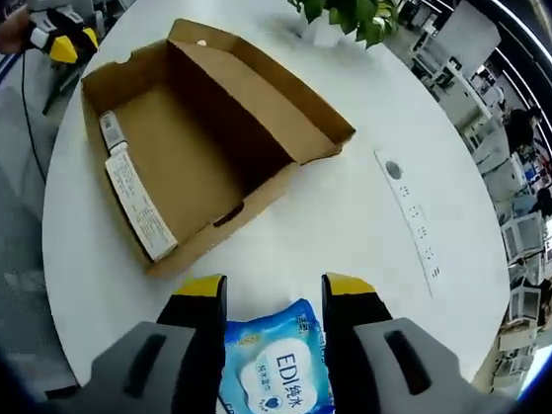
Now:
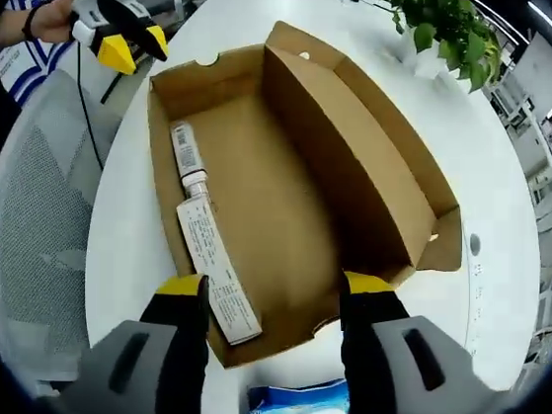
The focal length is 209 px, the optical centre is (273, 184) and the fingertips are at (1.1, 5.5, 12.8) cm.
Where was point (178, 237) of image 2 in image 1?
[106, 179]
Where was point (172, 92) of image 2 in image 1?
[98, 88]
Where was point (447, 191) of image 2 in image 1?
[340, 120]
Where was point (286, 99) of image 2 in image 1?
[186, 76]
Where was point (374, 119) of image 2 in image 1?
[266, 81]
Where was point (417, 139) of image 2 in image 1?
[305, 88]
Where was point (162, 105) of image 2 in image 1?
[91, 101]
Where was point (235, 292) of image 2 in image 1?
[151, 212]
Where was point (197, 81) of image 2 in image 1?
[117, 77]
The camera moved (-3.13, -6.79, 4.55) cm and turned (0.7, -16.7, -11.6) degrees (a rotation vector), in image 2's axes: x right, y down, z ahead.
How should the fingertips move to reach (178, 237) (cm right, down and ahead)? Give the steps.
Same point in image 1: (106, 179)
Lens distortion: too large to triangulate
Estimated depth ≈ 13.8 cm
Right of the camera ≈ -7.0 cm
Down from the camera ≈ 3.9 cm
From the fingertips = (right, down, depth) − fingertips = (-7.0, 3.9, 13.8) − (1.1, 5.5, 12.8) = (-8.1, -1.6, 1.0) cm
Between the fingers? no
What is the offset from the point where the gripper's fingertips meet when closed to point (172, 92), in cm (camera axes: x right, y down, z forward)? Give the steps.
Same point in image 1: (98, 88)
Lens distortion: too large to triangulate
Estimated depth ≈ 22.5 cm
Right of the camera ≈ -13.0 cm
Down from the camera ≈ -11.8 cm
From the fingertips = (right, down, depth) − fingertips = (-13.0, -11.8, 22.5) − (1.1, 5.5, 12.8) = (-14.1, -17.3, 9.7) cm
Between the fingers? no
